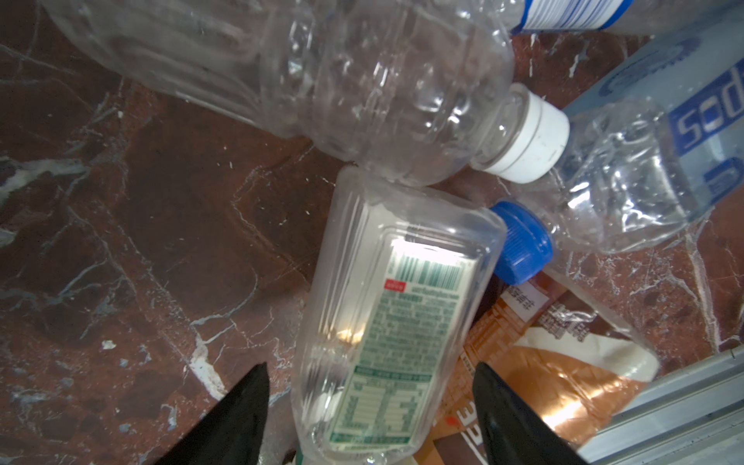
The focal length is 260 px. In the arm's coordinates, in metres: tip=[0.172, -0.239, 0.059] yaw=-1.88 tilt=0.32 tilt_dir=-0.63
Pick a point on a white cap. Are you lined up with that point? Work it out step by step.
White cap: pixel (533, 152)
Spot straight below the gripper: (368, 382)
Gap right in the picture ≈ 0.062 m
Gap up in the picture ≈ 0.078 m
Picture right, in the arm's axes = (cos(yaw), sin(yaw)) = (cos(-1.88), sin(-1.88)) = (-0.304, -0.953)
Picture up, in the arm's axes = (-sin(yaw), cos(yaw)) = (0.953, -0.304)
Move = gap right × picture right + gap up × picture up = 0.062 × (-0.304, -0.953) + 0.078 × (0.953, -0.304) = (0.055, -0.083) m
Goal = tip + move = (0.172, -0.239) + (0.055, -0.083) = (0.227, -0.322) m
Distance to move = √(0.055² + (-0.083)²) = 0.100 m
Lined up (within 0.02 m)? 0.100 ≥ 0.02, so no
